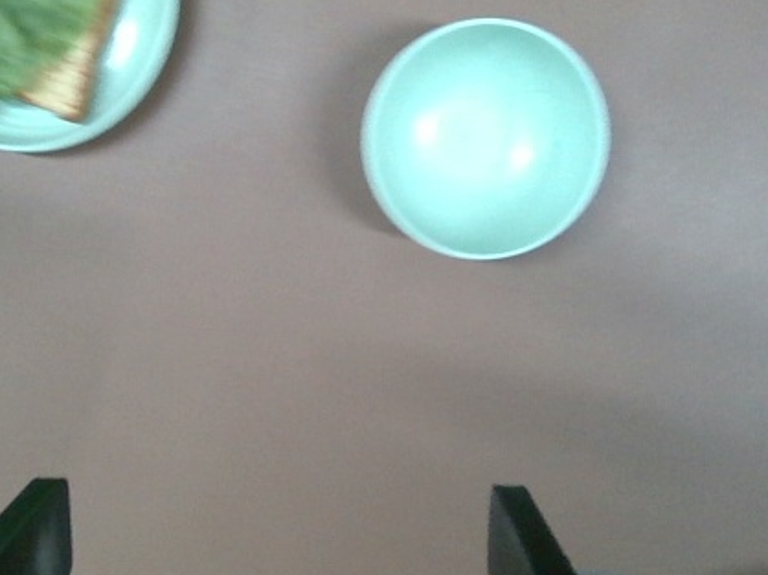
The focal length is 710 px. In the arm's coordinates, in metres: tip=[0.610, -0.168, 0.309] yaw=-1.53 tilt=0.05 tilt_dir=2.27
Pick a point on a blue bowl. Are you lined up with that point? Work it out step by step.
Blue bowl: pixel (485, 135)
Going straight down, the gripper lands at: (328, 292)
Offset right in the image ≈ 0.101 m
Offset up in the image ≈ 0.101 m
Image right, in the arm's axes = (cos(yaw), sin(yaw)) = (cos(-1.53), sin(-1.53)) = (0.041, -0.999)
Image up, in the arm's axes = (-sin(yaw), cos(yaw)) = (0.999, 0.041)
Move = offset right × image right + offset up × image up = 0.101 × (0.041, -0.999) + 0.101 × (0.999, 0.041) = (0.105, -0.097) m
Target = tip + move = (0.610, -0.168) + (0.105, -0.097) = (0.715, -0.265) m
Distance to move = √(0.105² + (-0.097)²) = 0.143 m
Lined up (within 0.02 m)? 0.143 ≥ 0.02, so no
